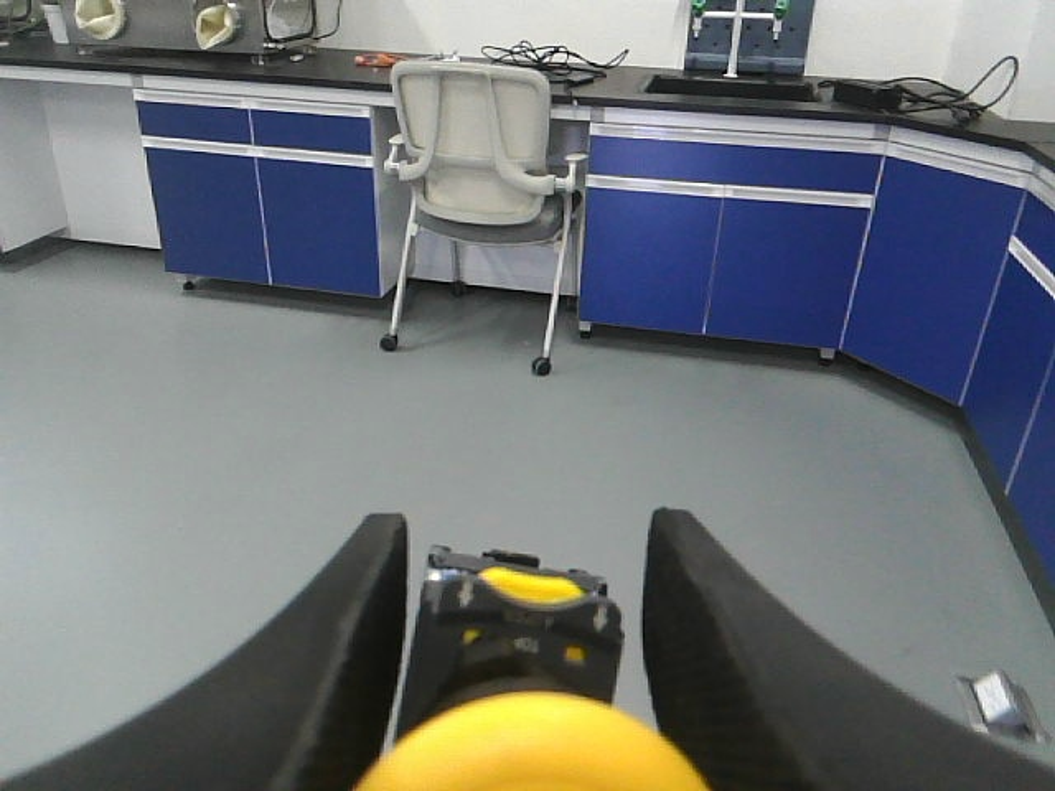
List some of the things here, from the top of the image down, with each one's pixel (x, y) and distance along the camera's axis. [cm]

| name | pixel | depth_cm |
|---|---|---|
| black cable | [561, 65] | 273.9 |
| black sink | [740, 88] | 251.8 |
| black cable | [917, 94] | 224.5 |
| blue cabinet | [223, 124] | 256.9 |
| blue cabinet | [271, 127] | 254.2 |
| white mesh office chair | [472, 142] | 220.6 |
| blue cabinet | [681, 155] | 230.2 |
| blue cabinet | [208, 216] | 272.7 |
| blue cabinet | [318, 218] | 264.6 |
| blue cabinet | [1036, 229] | 181.1 |
| blue cabinet | [935, 254] | 212.7 |
| blue cabinet | [647, 264] | 246.4 |
| blue cabinet | [785, 272] | 239.2 |
| blue cabinet | [1017, 345] | 183.4 |
| blue cabinet | [1032, 488] | 168.8 |

